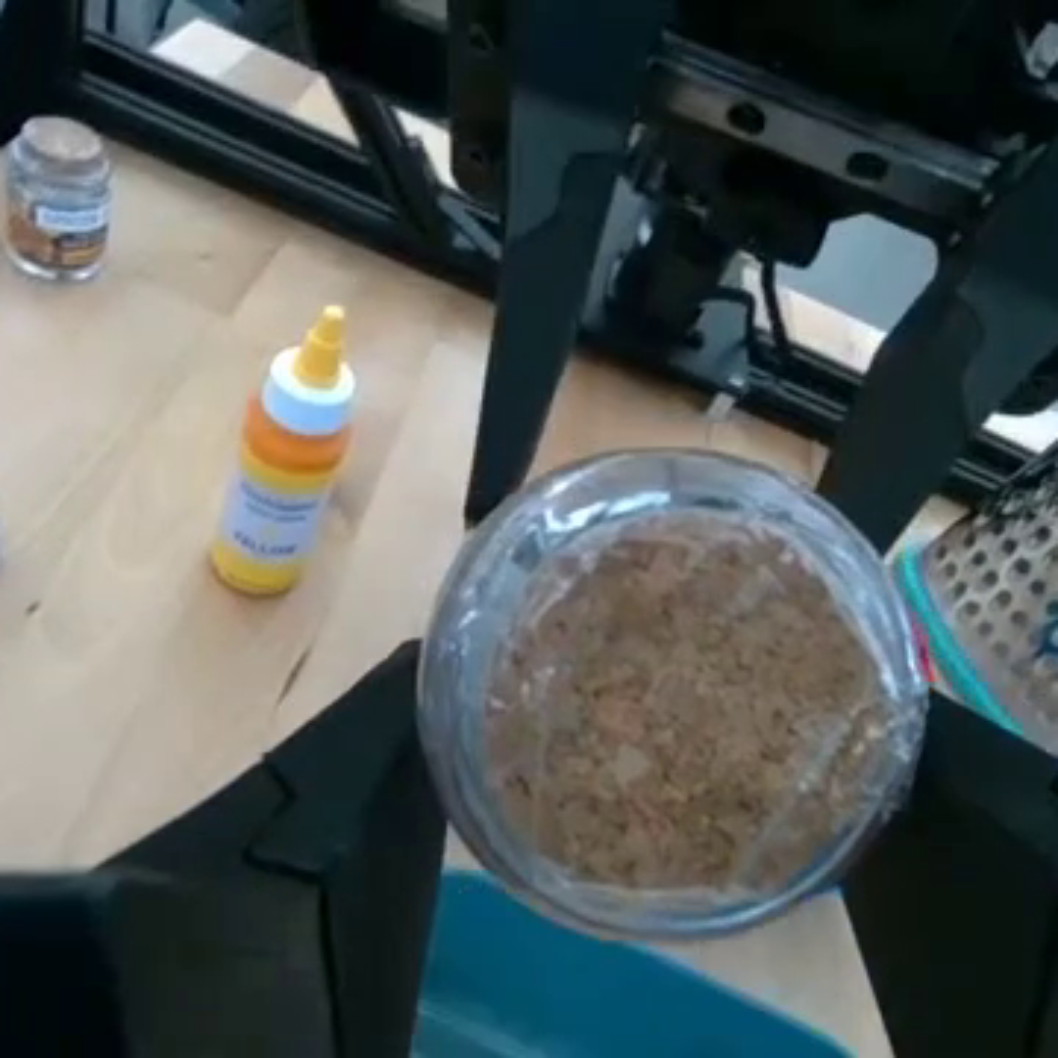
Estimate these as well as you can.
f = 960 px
Q: Relative to the blue tray seen at column 536, row 994, which way is the jar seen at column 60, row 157 in the photo: right or left?
A: left
Q: Image-space vertical direction needed to move the jar onto the blue tray seen at column 536, row 994: up or down?
A: down
